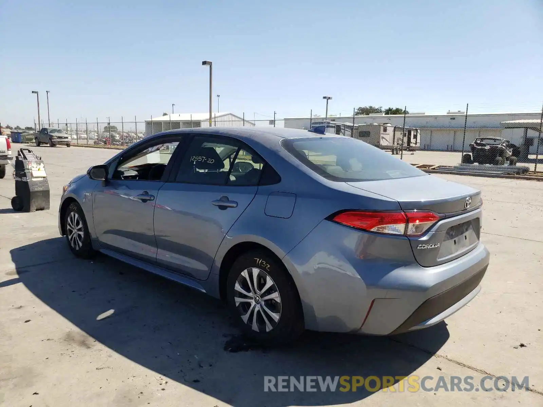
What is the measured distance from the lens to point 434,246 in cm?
264

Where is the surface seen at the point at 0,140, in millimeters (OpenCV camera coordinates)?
(-7968, -1853, 12141)

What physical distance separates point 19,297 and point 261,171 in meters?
2.69

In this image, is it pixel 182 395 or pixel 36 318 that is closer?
pixel 182 395

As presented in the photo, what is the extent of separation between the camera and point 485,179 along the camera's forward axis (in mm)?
15664

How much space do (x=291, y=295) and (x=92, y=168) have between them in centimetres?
296

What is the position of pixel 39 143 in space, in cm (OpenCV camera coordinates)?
(-2040, -529, 3622)

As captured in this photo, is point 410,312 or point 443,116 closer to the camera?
point 410,312

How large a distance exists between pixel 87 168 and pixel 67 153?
39.1ft

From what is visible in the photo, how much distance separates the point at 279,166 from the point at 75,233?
3.19 m

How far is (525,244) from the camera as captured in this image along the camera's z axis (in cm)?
602

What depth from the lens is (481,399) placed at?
2580 millimetres

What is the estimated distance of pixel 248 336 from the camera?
3.16 m

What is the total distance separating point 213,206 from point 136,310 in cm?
125

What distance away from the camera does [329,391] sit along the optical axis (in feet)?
8.64

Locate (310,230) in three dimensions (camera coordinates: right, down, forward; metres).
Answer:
(0.26, 0.18, 2.71)

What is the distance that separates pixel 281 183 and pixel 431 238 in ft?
3.54

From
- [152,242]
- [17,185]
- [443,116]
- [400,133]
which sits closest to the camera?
[152,242]

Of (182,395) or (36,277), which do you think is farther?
(36,277)

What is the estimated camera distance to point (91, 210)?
4652 millimetres

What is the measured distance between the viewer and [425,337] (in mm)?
3340

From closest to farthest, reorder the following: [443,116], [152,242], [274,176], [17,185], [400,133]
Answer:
[274,176]
[152,242]
[17,185]
[400,133]
[443,116]

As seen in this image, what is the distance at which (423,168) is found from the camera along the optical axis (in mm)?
19250
